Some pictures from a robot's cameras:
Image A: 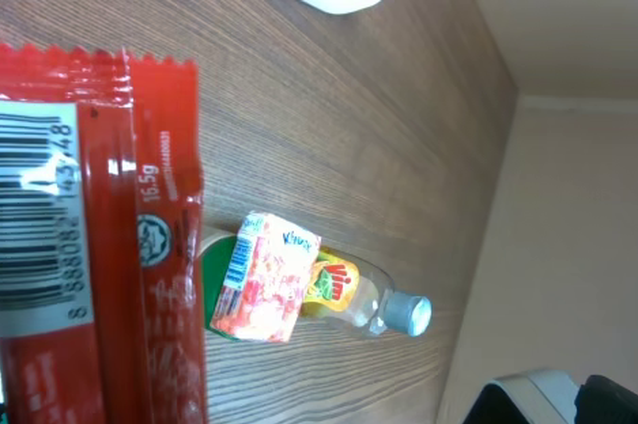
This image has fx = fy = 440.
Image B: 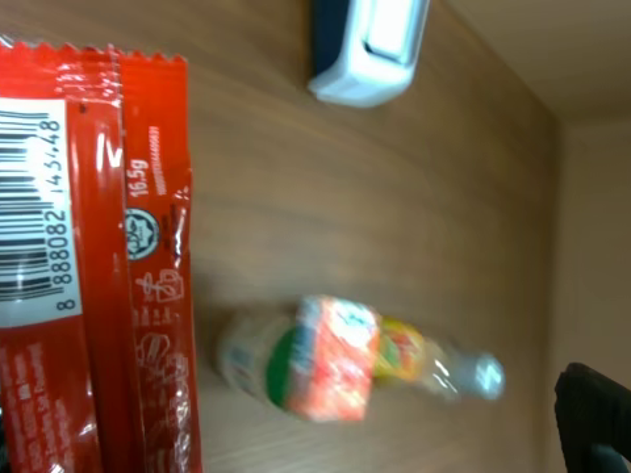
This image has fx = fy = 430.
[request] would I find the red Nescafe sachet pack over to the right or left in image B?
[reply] left
